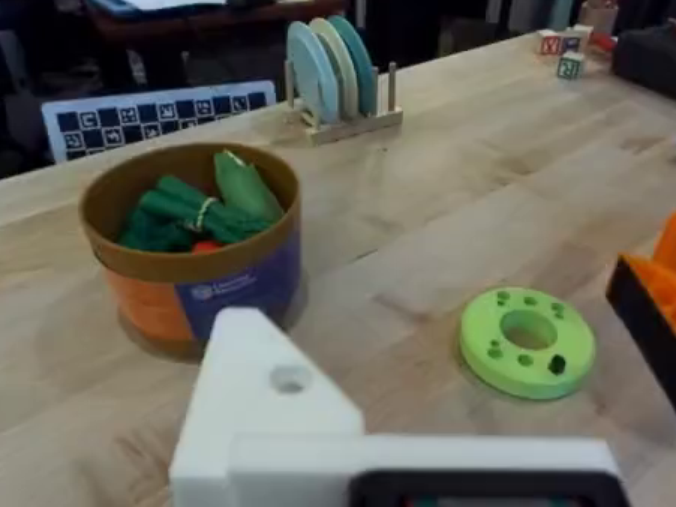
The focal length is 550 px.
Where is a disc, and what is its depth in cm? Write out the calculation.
Location: (317, 86)
Edges: (293, 22), (331, 122)
Apparent size = sqrt((331 - 293)^2 + (122 - 22)^2) = 107 px
True size ≈ 11.7 cm
Depth = focal length * true size / apparent size = 550 * 11.7 / 107 = 60.1 cm
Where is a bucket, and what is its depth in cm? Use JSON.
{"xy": [174, 288], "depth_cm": 31.5}
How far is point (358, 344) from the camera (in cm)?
38.4
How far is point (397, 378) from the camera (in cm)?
36.1
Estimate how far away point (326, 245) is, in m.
0.47
